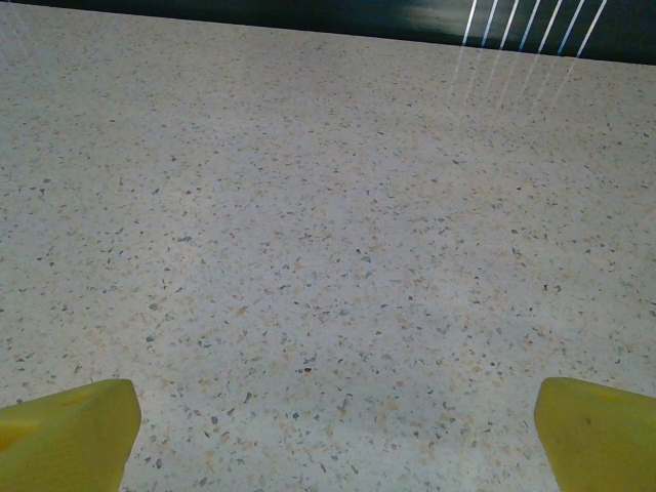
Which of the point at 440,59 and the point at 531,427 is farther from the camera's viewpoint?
the point at 440,59

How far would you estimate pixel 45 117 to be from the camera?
0.30m

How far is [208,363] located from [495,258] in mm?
159

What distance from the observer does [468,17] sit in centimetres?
38.4

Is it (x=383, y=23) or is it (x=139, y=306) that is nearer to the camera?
(x=139, y=306)

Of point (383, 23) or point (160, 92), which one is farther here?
point (383, 23)

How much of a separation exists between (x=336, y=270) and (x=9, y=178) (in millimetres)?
218

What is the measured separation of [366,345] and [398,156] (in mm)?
145

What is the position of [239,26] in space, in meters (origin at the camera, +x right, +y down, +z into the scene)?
(-0.092, -0.229, 0.407)

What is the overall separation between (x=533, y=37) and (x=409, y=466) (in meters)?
0.41

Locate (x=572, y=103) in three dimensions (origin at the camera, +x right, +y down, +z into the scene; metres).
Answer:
(0.201, -0.122, 0.329)

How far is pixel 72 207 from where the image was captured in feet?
0.78

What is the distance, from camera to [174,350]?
182mm

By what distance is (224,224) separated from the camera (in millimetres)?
232

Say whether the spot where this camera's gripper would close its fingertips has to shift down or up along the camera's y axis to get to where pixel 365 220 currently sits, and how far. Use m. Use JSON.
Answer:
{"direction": "up", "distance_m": 0.052}

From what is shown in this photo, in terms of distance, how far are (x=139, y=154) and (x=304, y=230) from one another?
0.13 metres

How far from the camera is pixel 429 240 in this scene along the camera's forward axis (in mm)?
229

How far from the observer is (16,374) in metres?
0.17

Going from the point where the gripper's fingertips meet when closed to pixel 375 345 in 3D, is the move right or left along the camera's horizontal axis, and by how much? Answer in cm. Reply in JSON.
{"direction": "right", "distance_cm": 2.0}

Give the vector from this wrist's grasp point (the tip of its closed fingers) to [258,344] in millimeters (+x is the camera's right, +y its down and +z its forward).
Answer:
(-34, 9, 92)

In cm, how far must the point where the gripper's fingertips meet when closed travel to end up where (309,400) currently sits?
8.3

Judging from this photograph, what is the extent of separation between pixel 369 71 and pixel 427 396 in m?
0.28

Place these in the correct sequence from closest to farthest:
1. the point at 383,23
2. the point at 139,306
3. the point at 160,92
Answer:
the point at 139,306
the point at 160,92
the point at 383,23

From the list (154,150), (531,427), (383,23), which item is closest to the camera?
(531,427)

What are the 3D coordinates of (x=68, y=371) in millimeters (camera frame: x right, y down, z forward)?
(-115, 53, 174)

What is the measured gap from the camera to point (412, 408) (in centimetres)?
16.9

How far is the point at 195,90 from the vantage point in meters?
0.33
